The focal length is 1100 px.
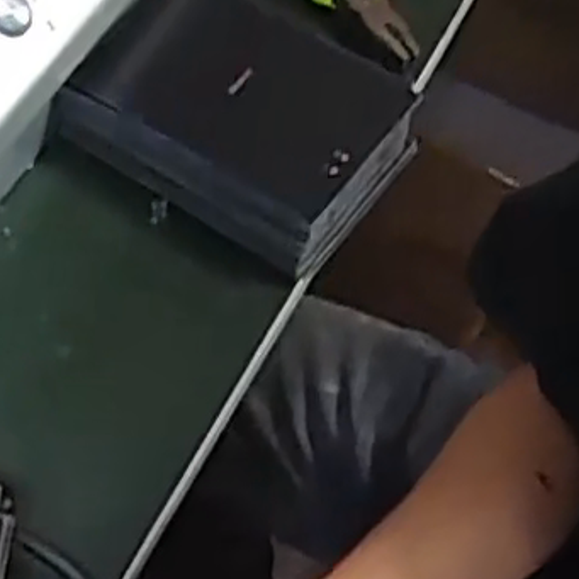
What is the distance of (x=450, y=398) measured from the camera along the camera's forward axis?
0.659m

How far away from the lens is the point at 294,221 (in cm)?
51.8

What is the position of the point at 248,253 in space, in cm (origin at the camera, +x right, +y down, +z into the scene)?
(-2.0, -1.7, 53.7)

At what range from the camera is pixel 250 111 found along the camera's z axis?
0.541 meters

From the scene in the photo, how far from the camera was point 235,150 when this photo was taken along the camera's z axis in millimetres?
528

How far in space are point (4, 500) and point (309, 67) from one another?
0.877 feet

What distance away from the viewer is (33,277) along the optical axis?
0.529m

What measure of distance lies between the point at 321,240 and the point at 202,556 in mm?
271

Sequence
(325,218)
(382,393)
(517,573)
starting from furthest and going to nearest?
1. (382,393)
2. (325,218)
3. (517,573)

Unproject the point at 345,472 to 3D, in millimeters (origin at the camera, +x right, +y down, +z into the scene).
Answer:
(33, 108, 652)

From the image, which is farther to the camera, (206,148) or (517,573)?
(206,148)

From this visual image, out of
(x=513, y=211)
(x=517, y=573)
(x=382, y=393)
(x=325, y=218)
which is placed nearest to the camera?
(x=517, y=573)

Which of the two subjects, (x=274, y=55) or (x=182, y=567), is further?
(x=182, y=567)

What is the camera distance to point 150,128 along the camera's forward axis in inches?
20.90

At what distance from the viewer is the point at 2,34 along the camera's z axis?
0.478 m

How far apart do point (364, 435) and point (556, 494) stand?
236 millimetres

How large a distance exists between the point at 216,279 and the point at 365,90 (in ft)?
0.410

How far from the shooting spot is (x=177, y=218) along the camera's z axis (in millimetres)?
547

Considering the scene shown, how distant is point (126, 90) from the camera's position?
1.743 feet

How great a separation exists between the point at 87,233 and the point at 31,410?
0.313 ft

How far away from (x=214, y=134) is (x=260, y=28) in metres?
0.071

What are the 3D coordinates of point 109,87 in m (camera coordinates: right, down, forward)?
(-0.088, -0.099, 0.532)

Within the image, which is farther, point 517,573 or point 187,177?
point 187,177
